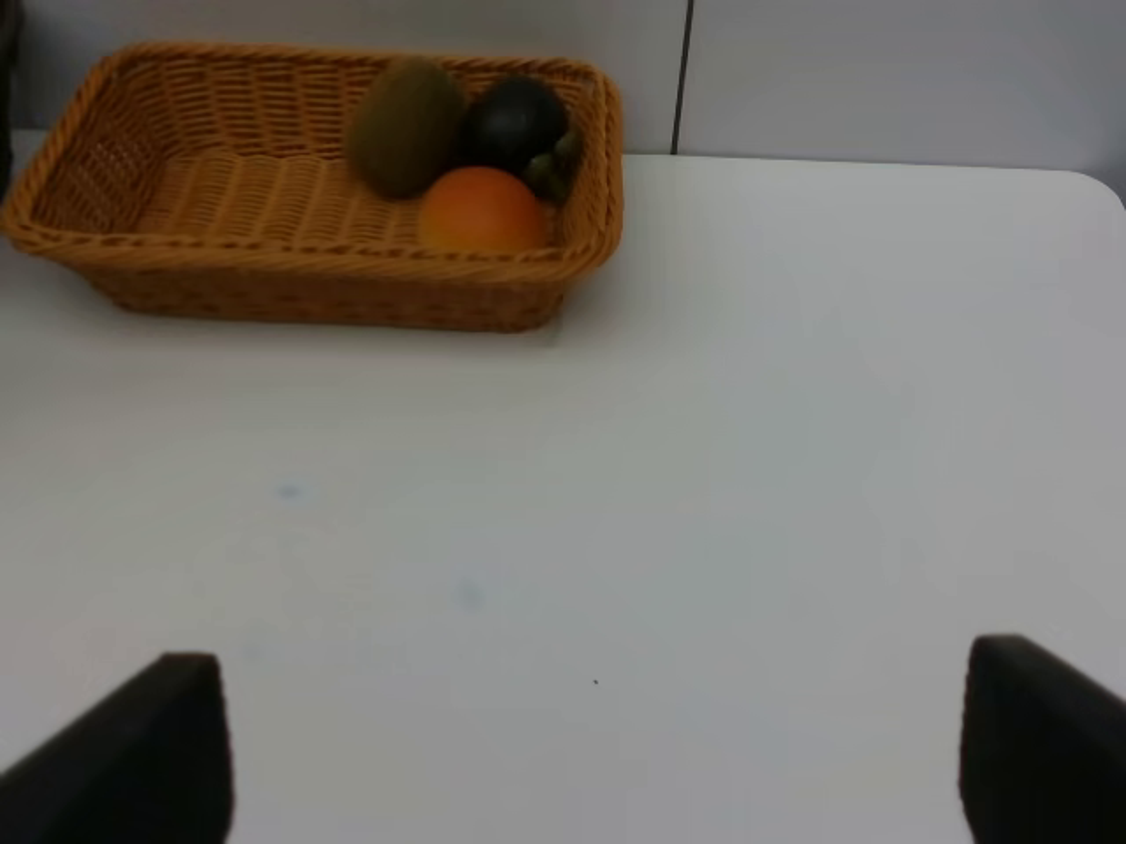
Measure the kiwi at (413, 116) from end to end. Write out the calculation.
Real span ≈ 8.5 cm
Edges: (369, 184), (445, 70)
Span in the image = sqrt((445 - 369)^2 + (184 - 70)^2) = 137 px
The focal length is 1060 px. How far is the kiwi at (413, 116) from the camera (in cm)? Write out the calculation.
Depth = focal length * real span / span in the image = 1060 * 8.5 / 137 = 65.8 cm
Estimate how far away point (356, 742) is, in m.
0.435
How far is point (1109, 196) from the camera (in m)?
0.713
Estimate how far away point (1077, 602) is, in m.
0.488
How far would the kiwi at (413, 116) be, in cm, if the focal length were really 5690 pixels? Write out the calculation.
Depth = focal length * real span / span in the image = 5690 * 8.5 / 137 = 353.0 cm
